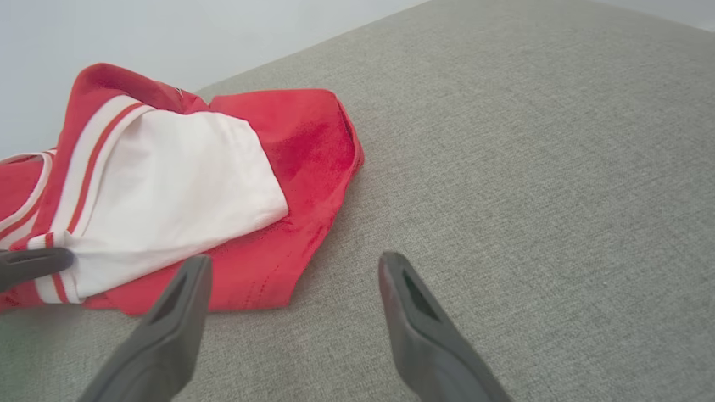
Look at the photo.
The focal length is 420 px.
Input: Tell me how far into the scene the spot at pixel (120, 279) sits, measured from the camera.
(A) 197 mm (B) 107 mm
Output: A
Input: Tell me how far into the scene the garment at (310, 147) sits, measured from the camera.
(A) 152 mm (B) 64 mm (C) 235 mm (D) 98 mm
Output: C
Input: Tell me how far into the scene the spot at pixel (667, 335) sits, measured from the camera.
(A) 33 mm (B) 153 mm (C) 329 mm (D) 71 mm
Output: B
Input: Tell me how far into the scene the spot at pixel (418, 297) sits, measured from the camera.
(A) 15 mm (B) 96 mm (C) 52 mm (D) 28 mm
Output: B
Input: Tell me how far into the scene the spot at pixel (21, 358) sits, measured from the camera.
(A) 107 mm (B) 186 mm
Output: B
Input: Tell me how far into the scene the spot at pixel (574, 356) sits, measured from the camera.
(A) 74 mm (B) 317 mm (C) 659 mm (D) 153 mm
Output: D
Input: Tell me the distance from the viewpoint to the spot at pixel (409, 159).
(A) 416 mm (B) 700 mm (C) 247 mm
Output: C
